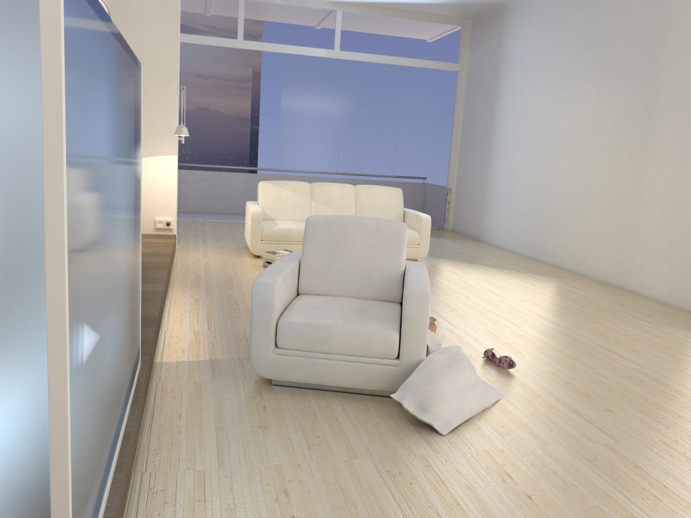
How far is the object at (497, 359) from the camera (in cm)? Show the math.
Endpoints: (483, 351), (515, 367)
Physical span ~ 21.6 cm
Span in pixels = sqrt((515 - 483)**2 + (367 - 351)**2) = 36 px
Focal length ~ 600 px
Distance from the camera = focal length * physical span / span in pixels = 600 * 21.6 / 36 = 360.0 cm
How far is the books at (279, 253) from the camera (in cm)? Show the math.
Endpoints: (263, 253), (293, 251)
Physical span ~ 32.0 cm
Span in pixels = sqrt((293 - 263)**2 + (253 - 251)**2) = 30 px
Distance from the camera = focal length * physical span / span in pixels = 600 * 32.0 / 30 = 640.0 cm
